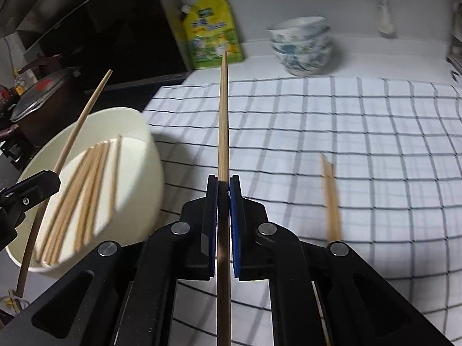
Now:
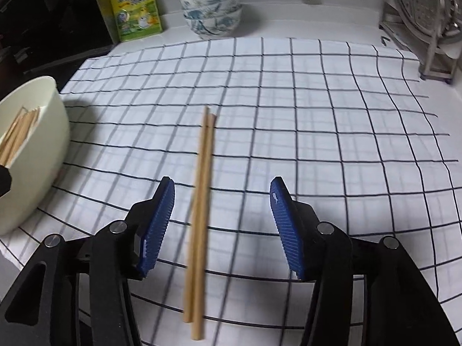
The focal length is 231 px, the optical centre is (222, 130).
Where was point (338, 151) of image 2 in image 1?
[438, 198]
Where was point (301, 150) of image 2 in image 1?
[412, 198]
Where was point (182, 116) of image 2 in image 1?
[299, 164]
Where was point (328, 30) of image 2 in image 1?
[404, 64]
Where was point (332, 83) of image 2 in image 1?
[424, 127]
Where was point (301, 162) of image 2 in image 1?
[413, 210]
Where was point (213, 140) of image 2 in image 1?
[336, 191]
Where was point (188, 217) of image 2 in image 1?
hidden
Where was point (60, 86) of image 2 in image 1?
hidden
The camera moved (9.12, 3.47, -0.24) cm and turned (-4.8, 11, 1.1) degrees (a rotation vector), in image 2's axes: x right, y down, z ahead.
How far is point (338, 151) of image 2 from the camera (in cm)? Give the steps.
Match in image 1: (438, 198)
Lens distortion: too large to triangulate
Depth by eye ≈ 21.6 cm
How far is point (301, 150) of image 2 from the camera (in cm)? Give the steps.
Match in image 1: (412, 198)
Lens distortion: too large to triangulate
Depth by eye ≈ 22.7 cm
